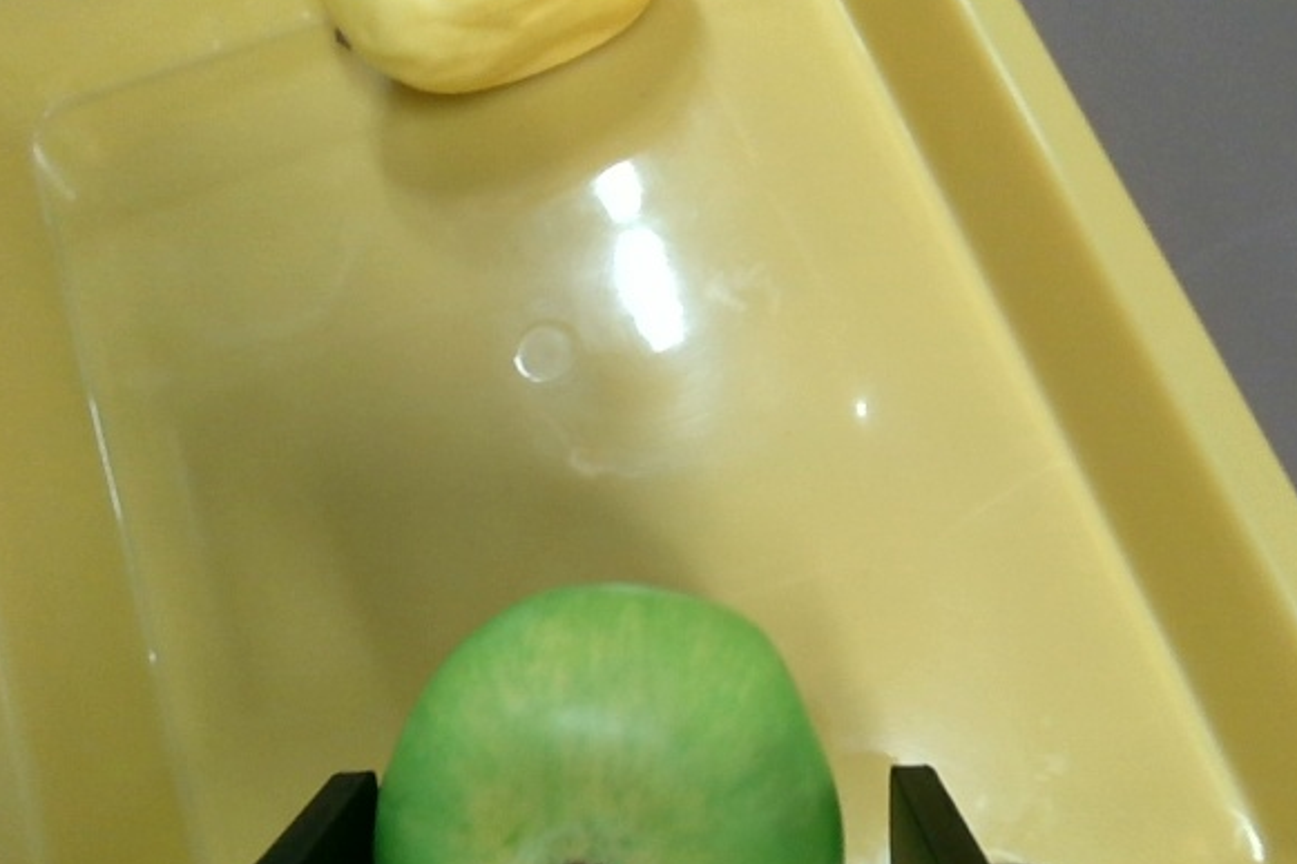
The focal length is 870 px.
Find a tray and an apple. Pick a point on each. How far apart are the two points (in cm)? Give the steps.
Tray: pixel (780, 309), depth ≈ 20.9 cm
Apple: pixel (610, 813), depth ≈ 12.0 cm
Difference across the image ≈ 9.3 cm
Depth difference = 20.9 - 12.0 = 8.9 cm
Straight-line distance = √(difference across the image² + depth difference²) = √(9.3² + 8.9²) = 12.9 cm
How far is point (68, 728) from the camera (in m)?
0.169
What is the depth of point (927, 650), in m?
0.190
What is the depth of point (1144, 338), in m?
0.185
